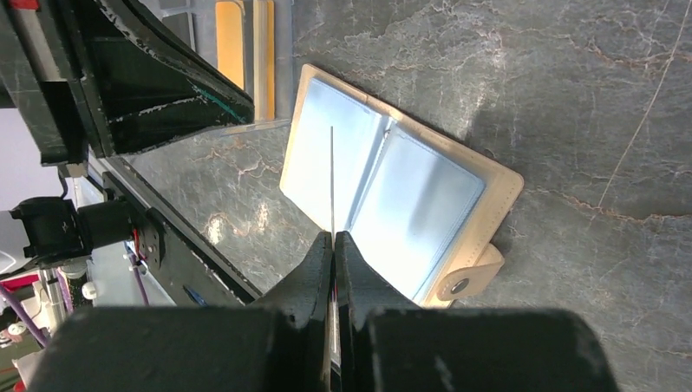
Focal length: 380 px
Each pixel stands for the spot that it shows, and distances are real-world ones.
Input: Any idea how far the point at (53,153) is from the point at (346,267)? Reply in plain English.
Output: The point at (53,153) and the point at (346,267) are 14.7 cm apart.
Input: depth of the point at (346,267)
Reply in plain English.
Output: From where the picture was taken, the point at (346,267) is about 10.2 cm away.
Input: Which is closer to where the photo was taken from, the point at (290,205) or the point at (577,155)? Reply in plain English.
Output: Between the point at (290,205) and the point at (577,155), the one that comes first in depth is the point at (577,155).
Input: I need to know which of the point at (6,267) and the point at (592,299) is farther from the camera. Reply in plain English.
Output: Of the point at (6,267) and the point at (592,299), the more distant from the viewpoint is the point at (6,267).
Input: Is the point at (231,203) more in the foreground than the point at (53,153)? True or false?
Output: false
